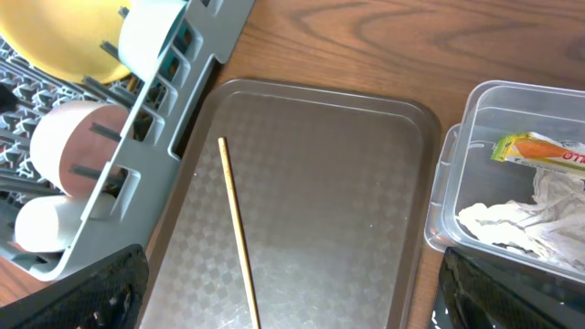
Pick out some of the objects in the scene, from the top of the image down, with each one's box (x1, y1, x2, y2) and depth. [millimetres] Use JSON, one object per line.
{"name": "yellow plate", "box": [0, 0, 130, 83], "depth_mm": 369}
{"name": "gray dish rack", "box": [0, 0, 254, 281], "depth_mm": 352}
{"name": "white cup", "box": [118, 0, 186, 81], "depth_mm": 322}
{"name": "gray tray", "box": [143, 80, 441, 329], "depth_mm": 341}
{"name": "clear plastic bin", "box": [425, 81, 585, 282], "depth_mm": 303}
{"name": "white cup", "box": [30, 101, 128, 197], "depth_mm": 291}
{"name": "yellow snack wrapper", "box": [491, 133, 585, 178], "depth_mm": 272}
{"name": "white crumpled tissue", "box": [458, 168, 585, 271], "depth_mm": 259}
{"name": "white cup", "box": [15, 194, 115, 252], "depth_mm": 306}

